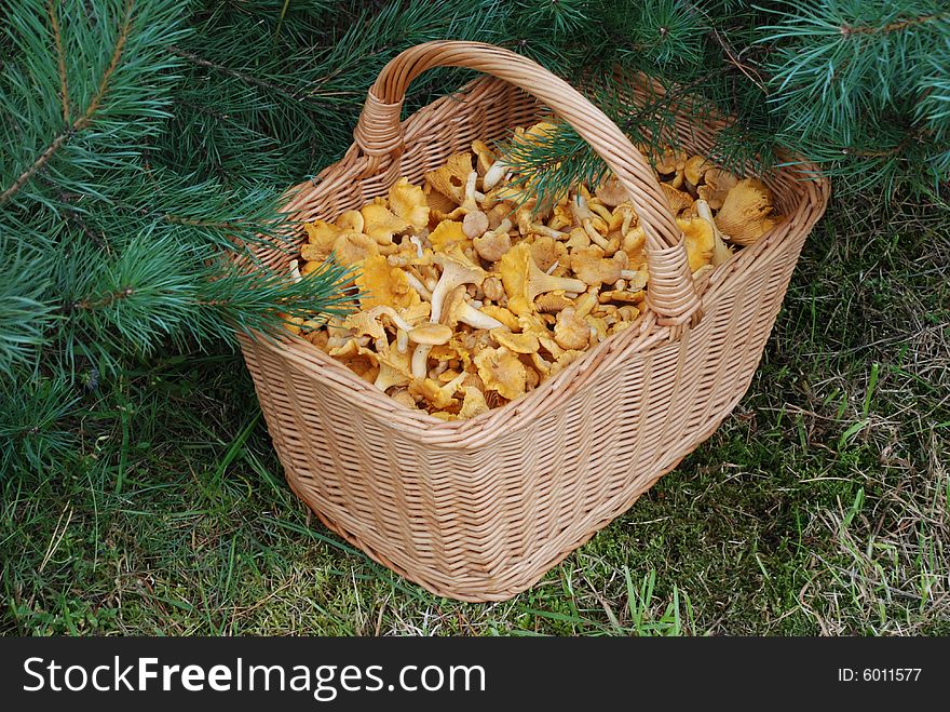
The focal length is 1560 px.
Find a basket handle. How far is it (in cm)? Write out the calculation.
Position in the image: (583, 121)
Opposite edges: (398, 56), (700, 303)
Size in the image = sqrt((700 - 398)^2 + (303 - 56)^2) = 390 px
Physical size: about 26.1 cm
Depth = focal length * physical size / size in the image = 1560 * 26.1 / 390 = 104.4 cm
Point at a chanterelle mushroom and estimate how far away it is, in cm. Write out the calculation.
Position in the image: (530, 280)
Opposite edges: (499, 268), (579, 293)
Size in the image = sqrt((579 - 499)^2 + (293 - 268)^2) = 84 px
Physical size: about 6.1 cm
Depth = focal length * physical size / size in the image = 1560 * 6.1 / 84 = 113.3 cm
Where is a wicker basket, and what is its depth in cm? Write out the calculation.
Position in the image: (552, 430)
Opposite edges: (366, 551), (707, 123)
Size in the image = sqrt((707 - 366)^2 + (551 - 123)^2) = 547 px
Physical size: about 39.2 cm
Depth = focal length * physical size / size in the image = 1560 * 39.2 / 547 = 111.8 cm
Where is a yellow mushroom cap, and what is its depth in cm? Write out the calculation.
Position in the image: (746, 212)
Opposite edges: (735, 242), (759, 180)
Size in the image = sqrt((759 - 735)^2 + (242 - 180)^2) = 66 px
Physical size: about 5.1 cm
Depth = focal length * physical size / size in the image = 1560 * 5.1 / 66 = 120.5 cm
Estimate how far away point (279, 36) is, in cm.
119.3
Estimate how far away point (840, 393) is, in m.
1.285
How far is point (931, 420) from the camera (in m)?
1.257
